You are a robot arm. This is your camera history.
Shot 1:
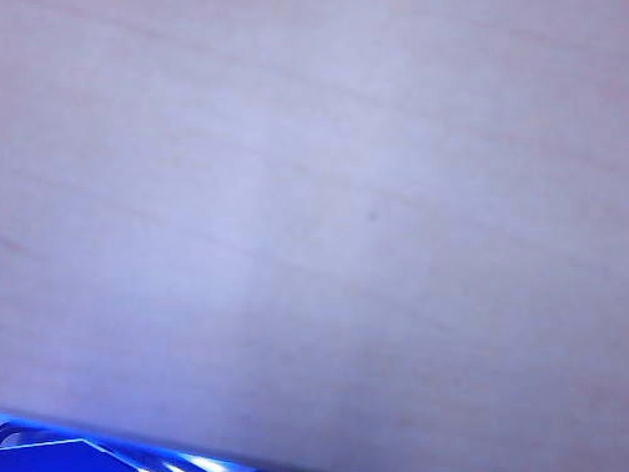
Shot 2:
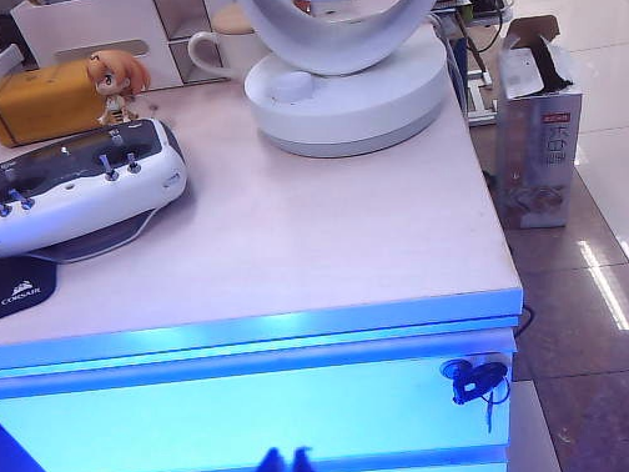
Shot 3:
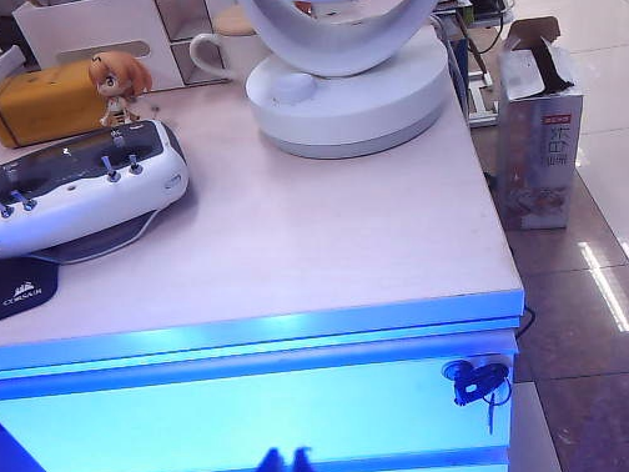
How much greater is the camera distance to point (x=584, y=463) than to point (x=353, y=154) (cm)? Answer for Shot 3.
50.0
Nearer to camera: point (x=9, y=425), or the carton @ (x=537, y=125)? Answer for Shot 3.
point (x=9, y=425)
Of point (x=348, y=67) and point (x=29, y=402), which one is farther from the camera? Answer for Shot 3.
point (x=348, y=67)
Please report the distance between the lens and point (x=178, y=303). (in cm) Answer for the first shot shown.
7.0
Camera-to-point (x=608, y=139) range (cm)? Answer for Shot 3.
179.6
